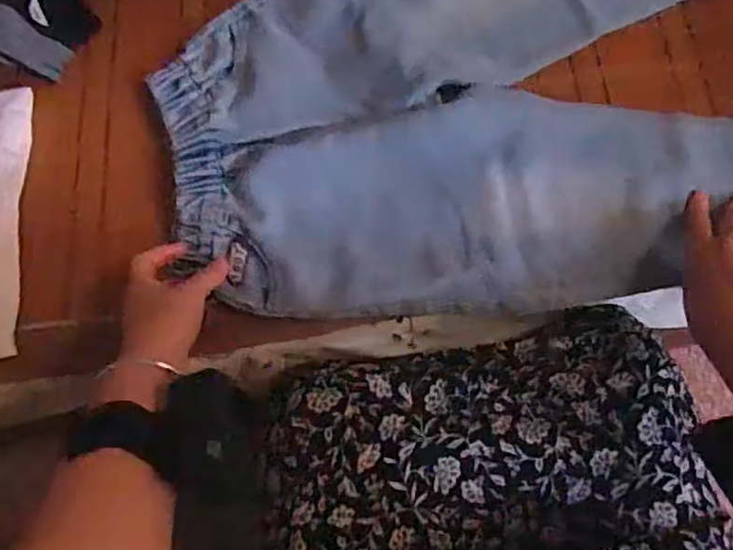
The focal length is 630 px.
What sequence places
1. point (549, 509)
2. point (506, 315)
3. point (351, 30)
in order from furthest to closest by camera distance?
point (351, 30) → point (506, 315) → point (549, 509)

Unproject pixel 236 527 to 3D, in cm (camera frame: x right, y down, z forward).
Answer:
(-11.2, 22.5, 58.4)

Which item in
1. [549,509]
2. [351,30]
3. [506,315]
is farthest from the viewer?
[351,30]

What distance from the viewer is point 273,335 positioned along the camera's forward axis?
57.2cm

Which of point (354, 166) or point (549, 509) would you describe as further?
point (354, 166)

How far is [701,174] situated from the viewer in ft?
1.827

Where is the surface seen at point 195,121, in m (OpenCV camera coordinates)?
(-0.161, -0.149, 0.633)

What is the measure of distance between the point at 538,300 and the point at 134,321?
33.4cm

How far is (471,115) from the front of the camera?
595 millimetres

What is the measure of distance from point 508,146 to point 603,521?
1.115ft

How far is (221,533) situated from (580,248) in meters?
0.411

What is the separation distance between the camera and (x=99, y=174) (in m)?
0.688

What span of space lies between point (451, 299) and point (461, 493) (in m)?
0.162

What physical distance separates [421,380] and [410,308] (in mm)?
64

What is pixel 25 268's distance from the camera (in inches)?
25.16

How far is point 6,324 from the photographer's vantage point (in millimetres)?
617

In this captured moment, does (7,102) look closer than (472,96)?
No

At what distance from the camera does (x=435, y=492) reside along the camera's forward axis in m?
0.505

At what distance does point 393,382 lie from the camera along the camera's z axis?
54.1 centimetres

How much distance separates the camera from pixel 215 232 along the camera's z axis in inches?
23.31

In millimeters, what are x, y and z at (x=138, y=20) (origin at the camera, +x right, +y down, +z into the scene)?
(-249, -284, 735)

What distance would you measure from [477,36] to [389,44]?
90 mm

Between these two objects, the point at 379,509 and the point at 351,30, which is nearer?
the point at 379,509
